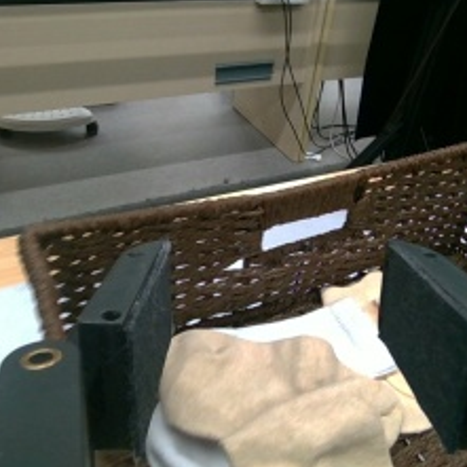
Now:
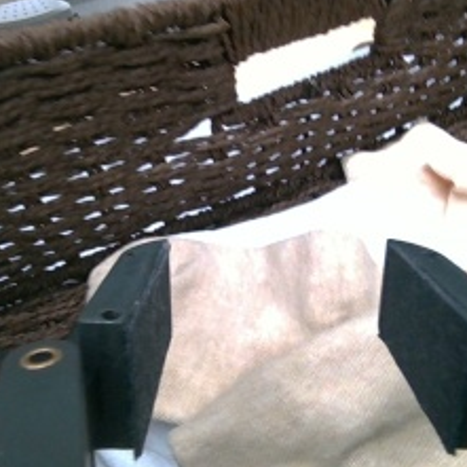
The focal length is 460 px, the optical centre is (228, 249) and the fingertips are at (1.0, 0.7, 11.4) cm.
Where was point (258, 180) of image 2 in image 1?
[265, 298]
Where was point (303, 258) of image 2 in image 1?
[294, 352]
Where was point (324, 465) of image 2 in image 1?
[303, 464]
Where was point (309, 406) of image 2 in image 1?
[298, 430]
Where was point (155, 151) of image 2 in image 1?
[209, 275]
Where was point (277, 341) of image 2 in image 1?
[278, 398]
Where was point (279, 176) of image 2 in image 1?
[279, 297]
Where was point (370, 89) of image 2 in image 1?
[342, 249]
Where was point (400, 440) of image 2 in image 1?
[345, 458]
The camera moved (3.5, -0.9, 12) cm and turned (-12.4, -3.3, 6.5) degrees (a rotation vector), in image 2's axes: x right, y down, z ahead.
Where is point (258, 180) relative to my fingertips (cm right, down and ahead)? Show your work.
Match in image 1: (265, 298)
Lens distortion: small
Corrected for the turn = (265, 298) rotated by (12.4, 3.3, -6.5) degrees = (292, 192)
Disparity in x = 292 - 258 = 34 px
Pixels from centre = 292 - 228 = 64 px
Depth = (focal length * move right - pixels from centre * move ahead) / disparity = (460 * 3.5 - 64 * 12) / 34 = (1610 - 768) / 34 = 842 / 34 = 24.8 cm
Right of the camera = (x - centre x) * depth / focal length = (258 - 228) * 24.8 / 460 = 1.6 cm
Down from the camera = (y - centre y) * depth / focal length = (180 - 249) * 24.8 / 460 = -3.7 cm
Offset = (right, down, depth) - fingertips = (1.6, -3.7, 24.8) - (1.0, 0.7, 11.4) = (0.6, -4.4, 13.4) cm
Would closing now pinch that exact spot? no
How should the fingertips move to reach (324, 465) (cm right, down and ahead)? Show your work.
Match in image 1: (303, 464)
Lens distortion: small
Corrected for the turn = (303, 464) rotated by (12.4, 3.3, -6.5) degrees = (341, 344)
Disparity in y = 344 - 465 = -121 px
Pixels from centre = 344 - 249 = 95 px
Depth = (focal length * move down - pixels from centre * move ahead) / disparity = (460 * (-0.9) - 95 * 12) / (-121) = (-414 - 1140) / (-121) = -1554 / (-121) = 12.8 cm
Right of the camera = (x - centre x) * depth / focal length = (324 - 228) * 12.8 / 460 = 2.7 cm
Down from the camera = (y - centre y) * depth / focal length = (465 - 249) * 12.8 / 460 = 6.0 cm
Offset = (right, down, depth) - fingertips = (2.7, 6.0, 12.8) - (1.0, 0.7, 11.4) = (1.7, 5.3, 1.4) cm
Would closing now pinch that exact spot? no
